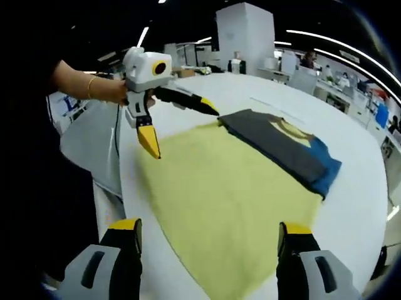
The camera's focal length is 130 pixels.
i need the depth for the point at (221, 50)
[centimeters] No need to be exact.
243cm
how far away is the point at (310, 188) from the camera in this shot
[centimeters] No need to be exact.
19cm
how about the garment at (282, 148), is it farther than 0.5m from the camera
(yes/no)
no
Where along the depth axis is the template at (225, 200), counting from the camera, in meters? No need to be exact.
0.20m
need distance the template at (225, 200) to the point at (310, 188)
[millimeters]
162mm
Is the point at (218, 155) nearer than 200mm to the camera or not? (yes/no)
no
